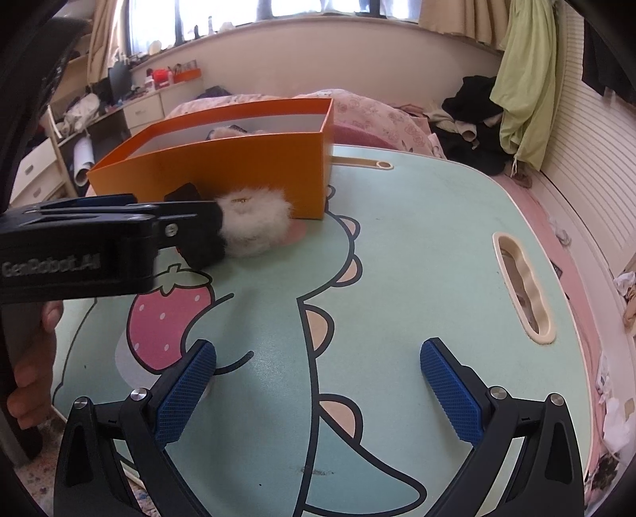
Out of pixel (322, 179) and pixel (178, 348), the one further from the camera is pixel (322, 179).
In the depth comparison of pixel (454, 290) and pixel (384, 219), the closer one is pixel (454, 290).
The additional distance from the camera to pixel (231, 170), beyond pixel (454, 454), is 2.9 in.
